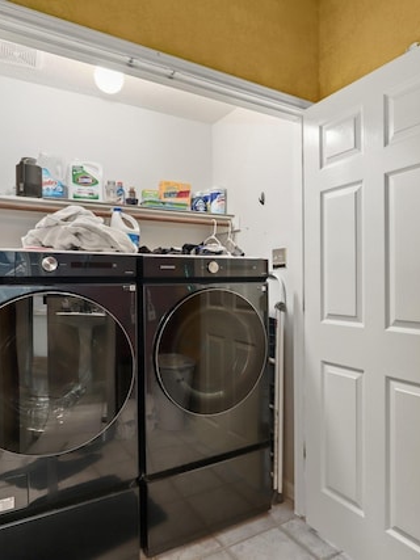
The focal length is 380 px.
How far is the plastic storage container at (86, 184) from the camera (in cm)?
220.9
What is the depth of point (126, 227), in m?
2.184
